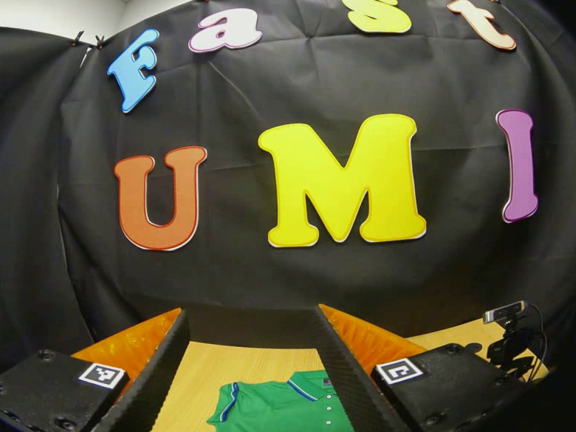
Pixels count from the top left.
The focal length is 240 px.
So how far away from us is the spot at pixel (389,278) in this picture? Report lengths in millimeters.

Roughly 490 mm from the viewpoint.

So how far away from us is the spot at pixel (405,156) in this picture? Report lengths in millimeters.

Roughly 452 mm from the viewpoint.

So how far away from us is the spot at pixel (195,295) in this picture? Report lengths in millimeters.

Roughly 525 mm from the viewpoint.

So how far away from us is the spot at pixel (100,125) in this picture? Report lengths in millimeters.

Roughly 558 mm from the viewpoint.

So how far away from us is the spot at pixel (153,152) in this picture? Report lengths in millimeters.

Roughly 536 mm from the viewpoint.

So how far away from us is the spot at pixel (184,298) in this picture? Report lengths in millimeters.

Roughly 530 mm from the viewpoint.

